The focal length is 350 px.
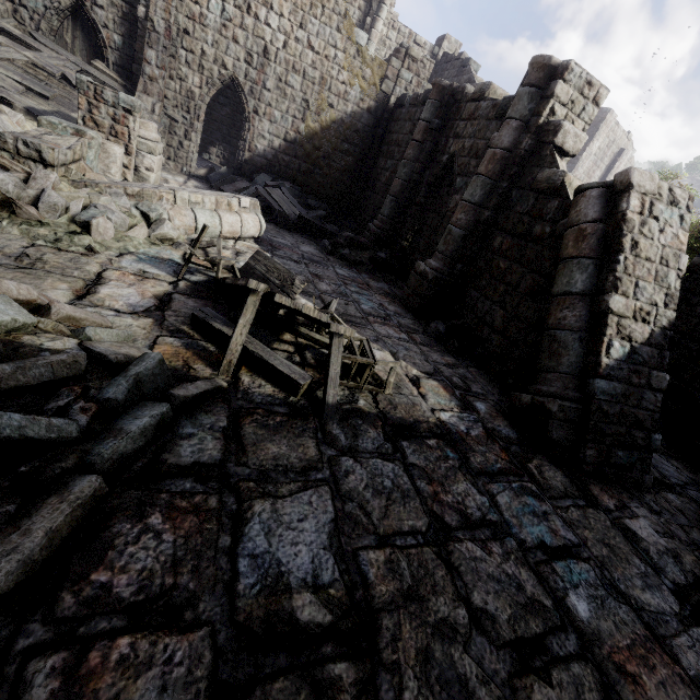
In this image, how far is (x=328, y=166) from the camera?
16.1 meters

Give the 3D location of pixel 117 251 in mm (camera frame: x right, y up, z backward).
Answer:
(-3932, 1675, -5922)

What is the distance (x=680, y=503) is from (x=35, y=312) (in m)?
9.20

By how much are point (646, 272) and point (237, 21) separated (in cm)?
1576

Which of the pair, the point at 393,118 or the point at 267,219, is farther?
the point at 393,118

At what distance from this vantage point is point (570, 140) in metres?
7.28

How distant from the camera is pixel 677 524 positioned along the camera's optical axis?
16.4 feet

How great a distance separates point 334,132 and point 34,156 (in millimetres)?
12448

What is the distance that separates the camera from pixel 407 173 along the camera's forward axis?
12078mm

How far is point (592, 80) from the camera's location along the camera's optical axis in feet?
23.7

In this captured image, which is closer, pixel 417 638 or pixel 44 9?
pixel 417 638

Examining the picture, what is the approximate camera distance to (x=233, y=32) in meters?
13.0

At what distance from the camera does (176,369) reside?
3881 mm

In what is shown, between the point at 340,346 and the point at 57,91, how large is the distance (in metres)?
13.3

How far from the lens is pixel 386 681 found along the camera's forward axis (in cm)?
216

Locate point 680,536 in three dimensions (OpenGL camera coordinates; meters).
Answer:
(4.50, -2.54, -4.76)

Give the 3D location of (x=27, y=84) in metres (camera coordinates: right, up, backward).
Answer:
(-9.10, 7.49, -9.88)

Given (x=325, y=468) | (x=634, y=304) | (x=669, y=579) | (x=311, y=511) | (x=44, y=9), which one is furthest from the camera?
(x=44, y=9)

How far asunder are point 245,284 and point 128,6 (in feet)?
49.2

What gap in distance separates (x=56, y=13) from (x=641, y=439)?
20.1 metres

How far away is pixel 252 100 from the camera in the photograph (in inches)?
557

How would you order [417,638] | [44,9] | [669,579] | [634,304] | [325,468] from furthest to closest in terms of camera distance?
1. [44,9]
2. [634,304]
3. [669,579]
4. [325,468]
5. [417,638]

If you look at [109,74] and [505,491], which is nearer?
[505,491]
